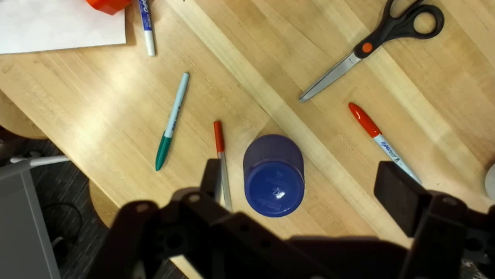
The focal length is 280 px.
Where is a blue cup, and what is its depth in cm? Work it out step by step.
Location: (273, 162)
Edges: (244, 176), (303, 174)
Size in the image = sqrt((303 - 244)^2 + (176 - 174)^2) = 59 px
Physical size: about 5.8 cm
Depth = focal length * physical size / size in the image = 280 * 5.8 / 59 = 27.5 cm
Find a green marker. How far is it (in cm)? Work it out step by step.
Location: (165, 142)
Edges: (156, 171), (187, 72)
Size in the image = sqrt((187 - 156)^2 + (171 - 72)^2) = 104 px
Physical size: about 14.3 cm
Depth = focal length * physical size / size in the image = 280 * 14.3 / 104 = 38.5 cm
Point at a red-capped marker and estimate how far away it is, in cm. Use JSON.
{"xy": [361, 116], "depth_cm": 35.7}
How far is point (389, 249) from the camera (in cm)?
9.1
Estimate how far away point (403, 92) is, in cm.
35.5
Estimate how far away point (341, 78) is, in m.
0.359
